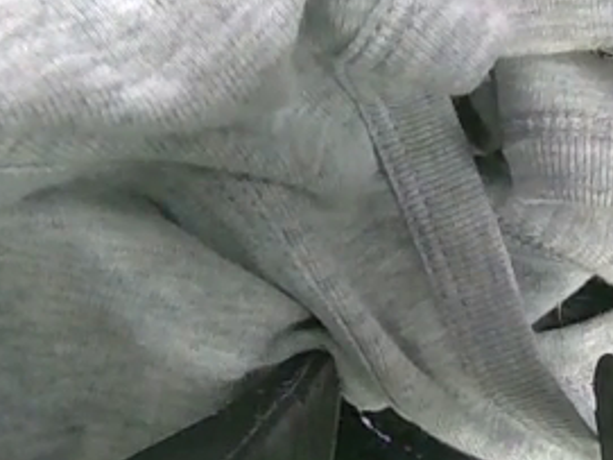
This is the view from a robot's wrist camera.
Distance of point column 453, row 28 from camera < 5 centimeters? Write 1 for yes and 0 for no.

0

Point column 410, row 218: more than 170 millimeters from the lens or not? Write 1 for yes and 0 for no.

0

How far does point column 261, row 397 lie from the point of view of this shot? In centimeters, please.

11.9

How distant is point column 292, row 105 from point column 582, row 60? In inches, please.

1.8

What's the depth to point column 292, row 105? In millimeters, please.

107

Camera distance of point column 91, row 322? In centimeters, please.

11.3

